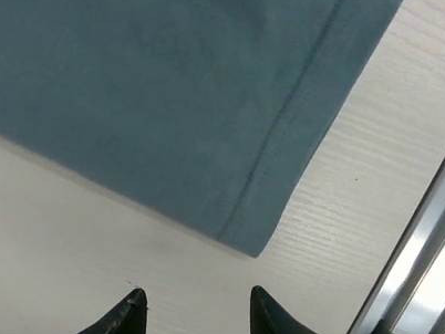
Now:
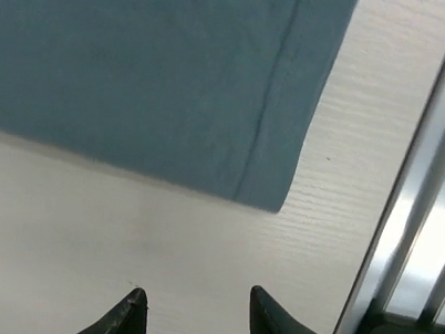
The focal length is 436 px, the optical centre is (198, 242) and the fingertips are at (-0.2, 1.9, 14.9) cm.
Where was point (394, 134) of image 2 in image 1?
[422, 162]
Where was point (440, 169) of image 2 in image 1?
out of view
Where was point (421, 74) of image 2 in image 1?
out of view
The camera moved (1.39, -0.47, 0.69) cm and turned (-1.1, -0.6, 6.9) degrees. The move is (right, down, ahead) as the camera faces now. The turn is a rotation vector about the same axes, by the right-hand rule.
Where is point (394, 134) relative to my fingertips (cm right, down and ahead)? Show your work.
Same point in image 1: (422, 162)
Lens distortion: small
Corrected for the turn = (422, 162) rotated by (1.1, 0.6, -6.9) degrees = (417, 126)
Parallax in x = 417 - 394 = 23 px
Pixels from centre = 417 - 198 = 219 px
Depth = (focal length * move right - pixels from centre * move ahead) / parallax = (436 * 1.39 - 219 * 0.69) / 23 = (606.04 - 151.11) / 23 = 454.93 / 23 = 19.8 cm
Right of the camera = (x - centre x) * depth / focal length = (394 - 198) * 19.8 / 436 = 8.9 cm
Down from the camera = (y - centre y) * depth / focal length = (134 - 242) * 19.8 / 436 = -4.9 cm
Offset = (right, down, depth) - fingertips = (8.9, -4.9, 19.8) - (-0.2, 1.9, 14.9) = (9.1, -6.8, 4.9) cm
If I closed now, would that point be between the fingertips? no
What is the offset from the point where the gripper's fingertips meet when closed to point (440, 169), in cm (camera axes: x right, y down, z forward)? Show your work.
Same point in image 1: out of view, so can't triangulate
Depth ~ 21.1 cm
Right of the camera = (x - centre x) * depth / focal length = (440 - 198) * 21.1 / 436 = 11.7 cm
Down from the camera = (y - centre y) * depth / focal length = (169 - 242) * 21.1 / 436 = -3.5 cm
Offset = (right, down, depth) - fingertips = (11.7, -3.5, 21.1) - (-0.2, 1.9, 14.9) = (11.9, -5.4, 6.2) cm
If I closed now, would that point be between the fingertips? no
